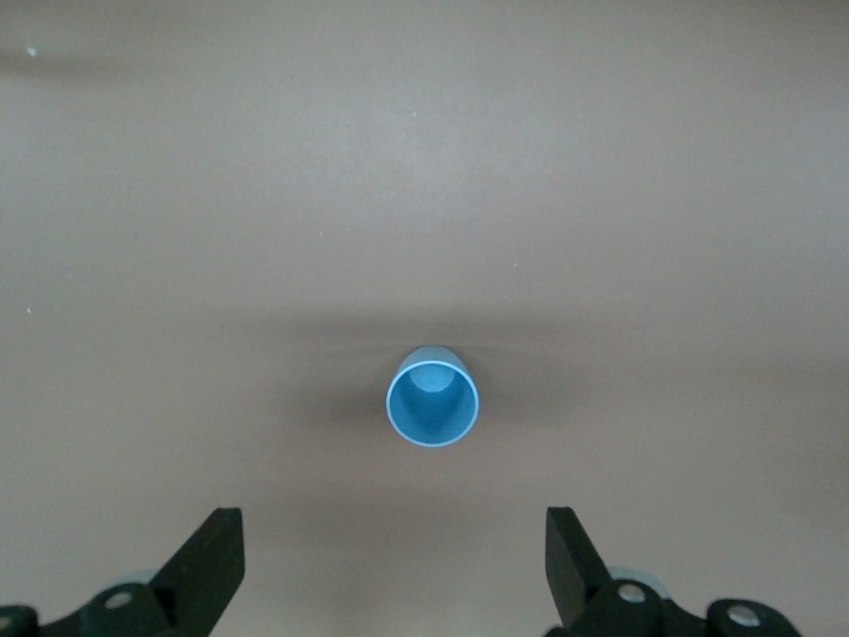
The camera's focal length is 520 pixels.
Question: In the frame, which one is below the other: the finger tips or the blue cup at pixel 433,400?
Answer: the finger tips

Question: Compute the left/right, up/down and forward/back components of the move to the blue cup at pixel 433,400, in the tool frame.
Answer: 0.014 m to the right / 0.047 m down / 0.361 m forward

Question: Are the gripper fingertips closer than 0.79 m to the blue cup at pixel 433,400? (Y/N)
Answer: Y

